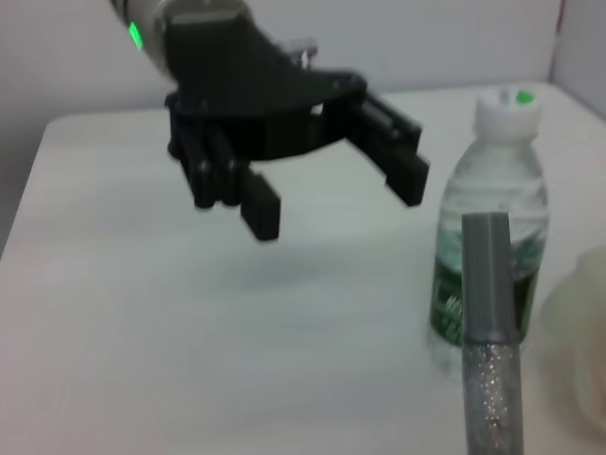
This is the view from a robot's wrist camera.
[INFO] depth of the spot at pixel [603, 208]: 60.0 centimetres
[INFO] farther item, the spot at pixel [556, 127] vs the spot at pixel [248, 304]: The spot at pixel [556, 127]
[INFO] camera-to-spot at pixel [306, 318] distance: 48.0 centimetres
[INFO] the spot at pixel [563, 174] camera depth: 65.3 centimetres
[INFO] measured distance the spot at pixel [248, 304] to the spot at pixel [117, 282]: 10.2 centimetres
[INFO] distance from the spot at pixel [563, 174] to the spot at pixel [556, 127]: 11.3 centimetres
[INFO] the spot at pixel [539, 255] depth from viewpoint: 37.9 centimetres
